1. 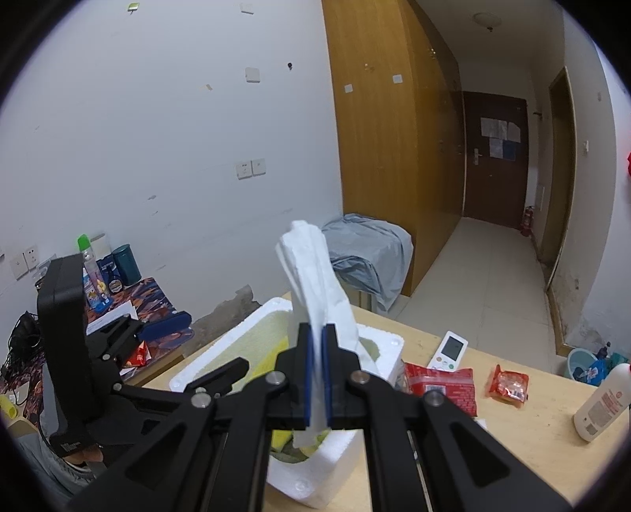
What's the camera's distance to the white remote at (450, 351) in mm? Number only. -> 358
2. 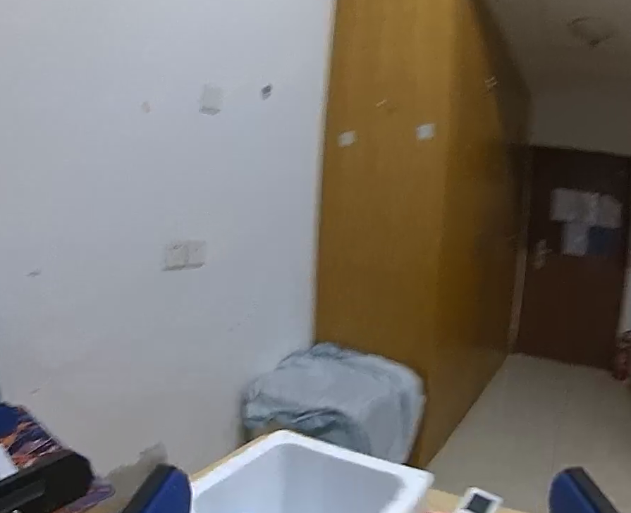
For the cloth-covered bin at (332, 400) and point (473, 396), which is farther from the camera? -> point (473, 396)
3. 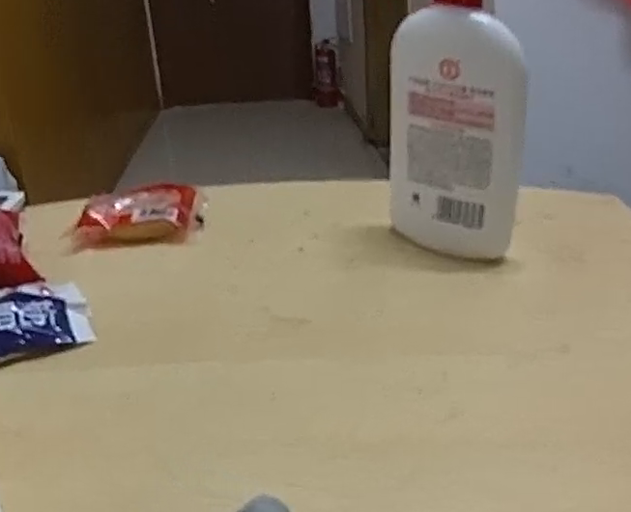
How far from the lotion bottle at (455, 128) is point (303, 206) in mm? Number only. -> 139
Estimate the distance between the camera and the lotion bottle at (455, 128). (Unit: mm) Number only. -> 320
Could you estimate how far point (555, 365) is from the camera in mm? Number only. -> 267
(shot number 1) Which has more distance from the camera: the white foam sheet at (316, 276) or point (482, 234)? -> point (482, 234)
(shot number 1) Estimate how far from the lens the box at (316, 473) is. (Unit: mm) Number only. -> 118
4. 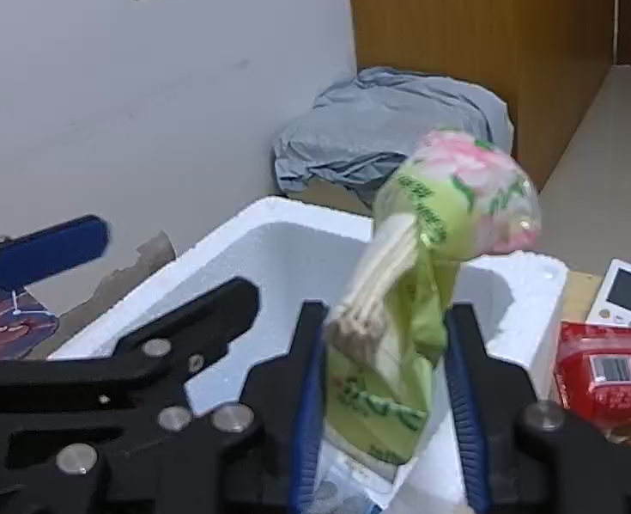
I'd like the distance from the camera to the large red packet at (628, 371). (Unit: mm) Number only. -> 276
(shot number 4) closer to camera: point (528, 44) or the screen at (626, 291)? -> screen at (626, 291)
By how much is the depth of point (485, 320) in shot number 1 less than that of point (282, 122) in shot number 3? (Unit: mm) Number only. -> 2140
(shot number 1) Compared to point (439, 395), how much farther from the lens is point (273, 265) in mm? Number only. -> 1360
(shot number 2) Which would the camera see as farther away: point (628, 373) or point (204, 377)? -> point (628, 373)
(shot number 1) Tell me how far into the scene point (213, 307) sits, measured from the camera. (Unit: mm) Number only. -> 1167
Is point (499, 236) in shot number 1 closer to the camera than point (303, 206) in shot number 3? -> no
